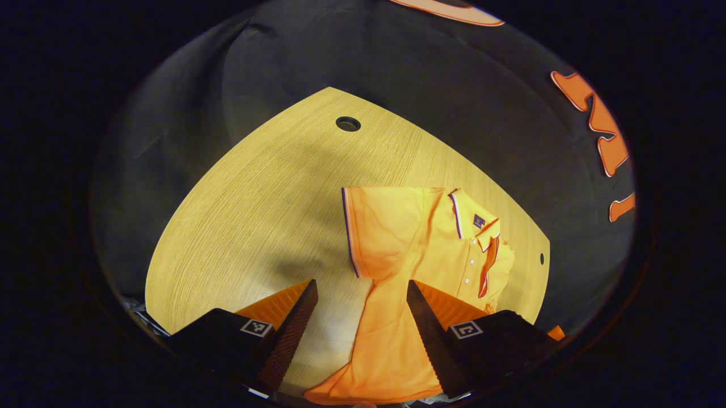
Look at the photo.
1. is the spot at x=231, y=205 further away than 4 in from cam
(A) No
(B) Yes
(B) Yes
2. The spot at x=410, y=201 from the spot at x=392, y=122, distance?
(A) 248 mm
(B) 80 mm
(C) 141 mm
(A) 248 mm
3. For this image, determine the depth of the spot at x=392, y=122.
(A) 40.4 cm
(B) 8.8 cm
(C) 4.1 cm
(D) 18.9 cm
(A) 40.4 cm
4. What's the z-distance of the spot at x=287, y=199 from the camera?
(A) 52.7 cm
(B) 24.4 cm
(B) 24.4 cm
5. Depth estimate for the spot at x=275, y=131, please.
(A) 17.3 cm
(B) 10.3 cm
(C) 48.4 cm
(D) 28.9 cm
(D) 28.9 cm
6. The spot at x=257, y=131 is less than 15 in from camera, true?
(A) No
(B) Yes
(B) Yes
